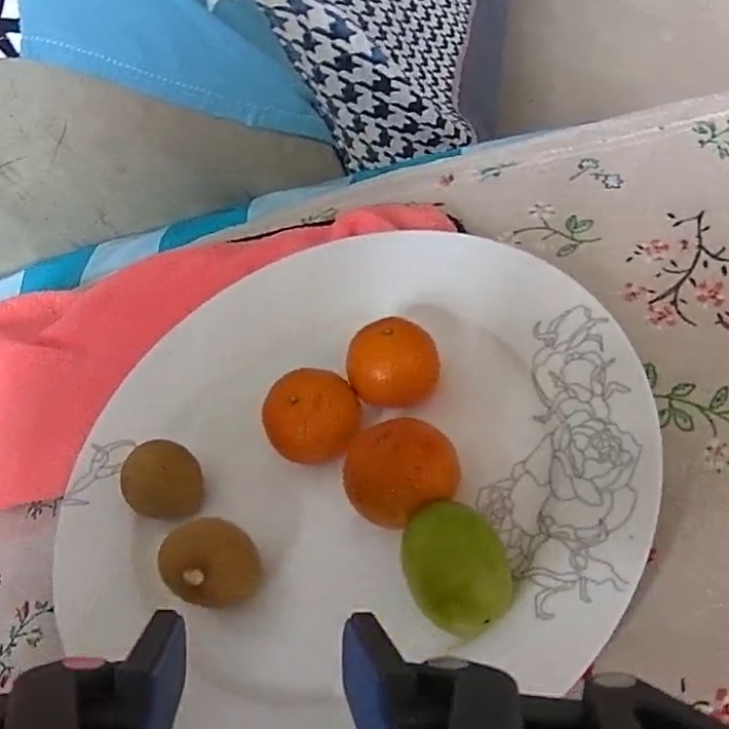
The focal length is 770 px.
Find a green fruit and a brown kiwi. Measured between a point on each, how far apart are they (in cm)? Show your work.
Green fruit: pixel (458, 573), depth: about 18.6 cm
Brown kiwi: pixel (206, 559), depth: about 22.8 cm
Offset in the image plane: about 6.6 cm
Depth offset = 22.8 - 18.6 = 4.2 cm
Straight-line distance = sqrt(offset in the image plane^2 + depth offset^2) = sqrt(6.6^2 + 4.2^2) = 7.8 cm
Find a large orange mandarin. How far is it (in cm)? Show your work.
Pixel: (400, 466)
Edge pixels: (349, 499), (448, 439)
Apparent size = sqrt((448 - 349)^2 + (499 - 439)^2) = 116 px
Physical size: about 3.3 cm
Depth = focal length * physical size / apparent size = 770 * 3.3 / 116 = 21.9 cm
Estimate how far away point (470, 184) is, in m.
0.308
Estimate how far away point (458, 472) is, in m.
0.209
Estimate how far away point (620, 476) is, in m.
0.193
